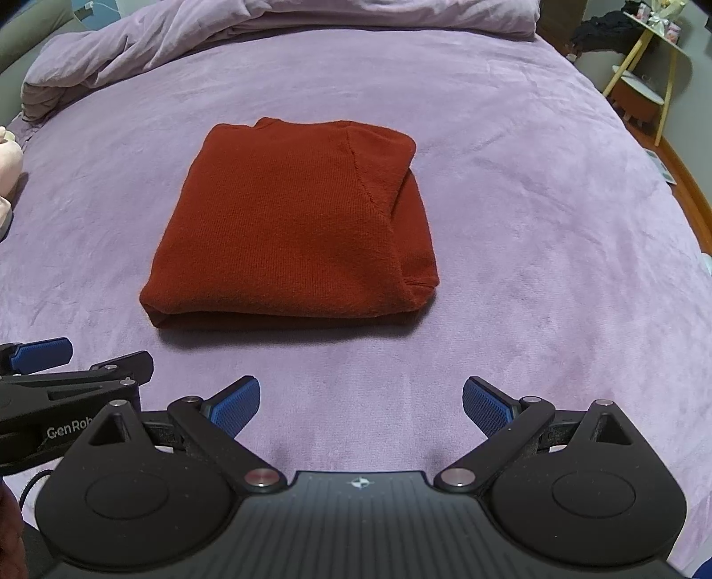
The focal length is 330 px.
What's the camera's distance to the rust-red sweater seen at (289, 222)? No need to be exact. 0.24 meters.
From where this photo was taken, how far away is pixel (542, 352)? No need to be exact. 0.23 meters.
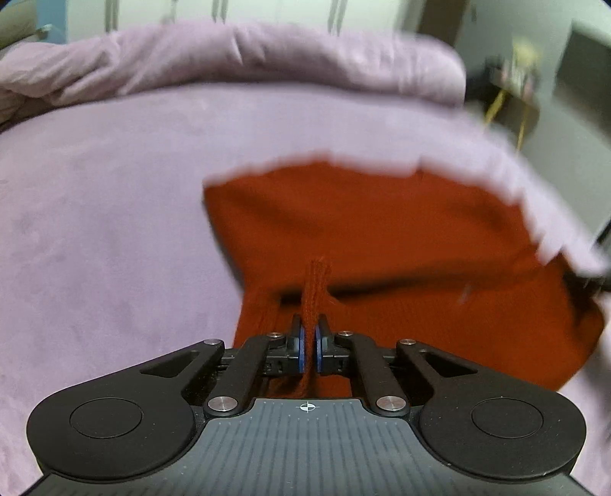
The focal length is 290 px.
What's the camera's distance to the rust-red knit sweater seen at (382, 229)? No need to be exact. 0.28 meters.
From where this photo was taken, how far away is pixel (468, 284)? No need to be exact. 0.25 meters.
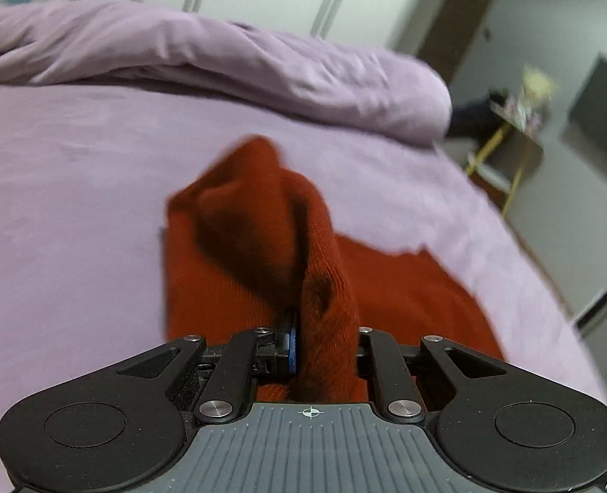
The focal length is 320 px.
What's the camera's distance to pixel (308, 413)? No need to be exact. 0.06 meters.
From where this photo was taken, how far away is pixel (540, 139)? No need to be exact. 1.61 meters.
